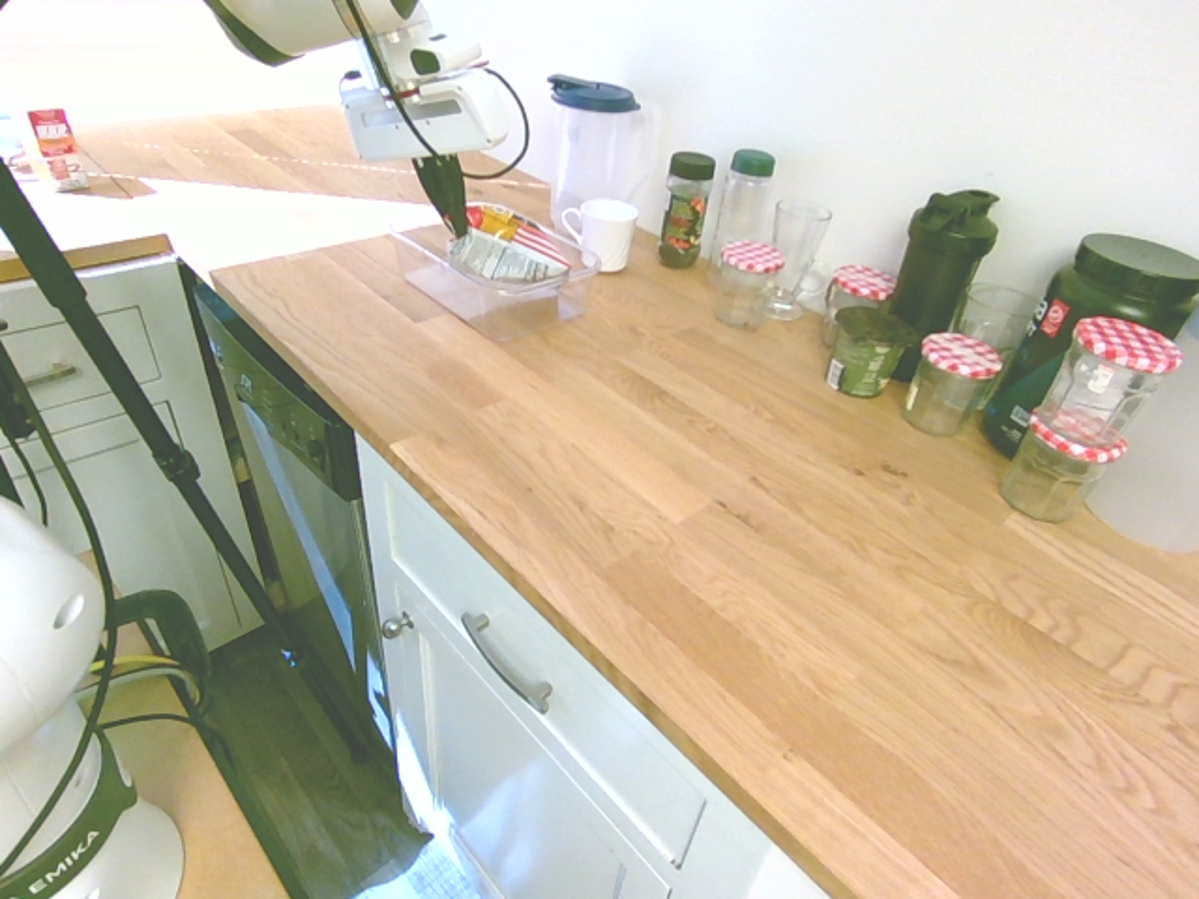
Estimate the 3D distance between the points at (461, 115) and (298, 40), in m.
0.164
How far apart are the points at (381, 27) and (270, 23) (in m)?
0.092
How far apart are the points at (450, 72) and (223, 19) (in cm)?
19.8
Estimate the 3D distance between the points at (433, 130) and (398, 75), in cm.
6.3
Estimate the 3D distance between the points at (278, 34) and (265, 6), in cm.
2.5
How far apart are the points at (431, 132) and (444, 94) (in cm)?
4.7
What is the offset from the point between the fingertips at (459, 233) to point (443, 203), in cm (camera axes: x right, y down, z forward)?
-1.4, -2.6, -3.0
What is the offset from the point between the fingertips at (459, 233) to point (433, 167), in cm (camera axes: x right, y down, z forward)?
-1.9, -5.7, -5.5
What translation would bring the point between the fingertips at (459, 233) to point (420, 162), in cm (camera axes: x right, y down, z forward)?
-3.5, -6.5, -5.1
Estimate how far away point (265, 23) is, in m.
0.623
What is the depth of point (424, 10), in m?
0.726
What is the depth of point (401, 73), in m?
0.729
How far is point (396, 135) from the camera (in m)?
0.805
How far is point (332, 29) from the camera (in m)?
0.642
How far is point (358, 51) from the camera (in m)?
0.734
